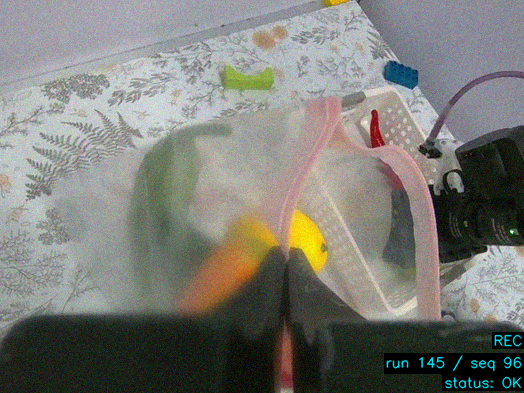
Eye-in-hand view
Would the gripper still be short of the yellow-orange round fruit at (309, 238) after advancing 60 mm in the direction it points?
No
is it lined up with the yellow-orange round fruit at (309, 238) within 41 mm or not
Yes
